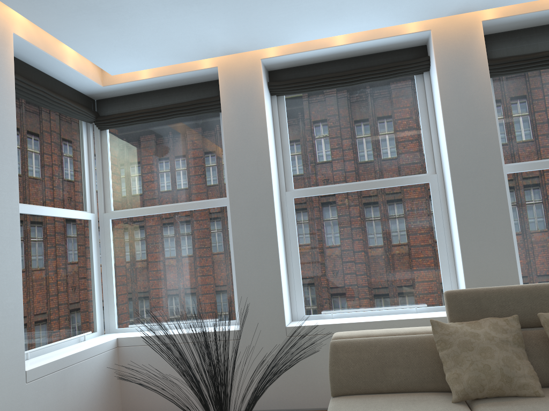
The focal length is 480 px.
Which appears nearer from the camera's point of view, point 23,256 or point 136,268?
point 23,256

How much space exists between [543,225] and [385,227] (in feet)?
4.19

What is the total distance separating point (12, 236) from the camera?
3.12 metres

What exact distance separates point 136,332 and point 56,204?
1.41 metres

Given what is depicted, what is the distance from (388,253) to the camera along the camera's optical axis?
416 centimetres

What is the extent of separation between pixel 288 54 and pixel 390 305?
7.73 ft

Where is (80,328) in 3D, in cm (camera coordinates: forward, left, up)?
(426, 174, -110)

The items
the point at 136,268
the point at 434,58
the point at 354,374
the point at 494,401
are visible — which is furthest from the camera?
the point at 136,268

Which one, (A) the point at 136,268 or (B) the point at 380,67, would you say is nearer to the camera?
(B) the point at 380,67

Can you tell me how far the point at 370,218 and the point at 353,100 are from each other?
1099mm

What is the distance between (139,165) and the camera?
474cm

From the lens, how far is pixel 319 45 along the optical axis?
4.10 metres

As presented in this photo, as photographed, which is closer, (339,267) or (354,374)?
(354,374)

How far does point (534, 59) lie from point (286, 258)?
2.69 m

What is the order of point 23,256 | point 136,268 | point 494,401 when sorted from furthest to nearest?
point 136,268
point 23,256
point 494,401

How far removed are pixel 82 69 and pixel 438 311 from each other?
3.72 meters

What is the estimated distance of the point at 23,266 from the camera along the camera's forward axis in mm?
3644

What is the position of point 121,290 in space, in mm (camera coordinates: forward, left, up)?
(4622, 1488, -831)

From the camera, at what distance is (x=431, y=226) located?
4109 mm

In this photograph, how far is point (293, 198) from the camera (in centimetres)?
437

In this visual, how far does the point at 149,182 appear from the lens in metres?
4.70

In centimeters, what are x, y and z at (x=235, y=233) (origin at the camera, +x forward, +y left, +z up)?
(410, 34, -24)

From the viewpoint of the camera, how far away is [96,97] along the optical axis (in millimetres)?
4717
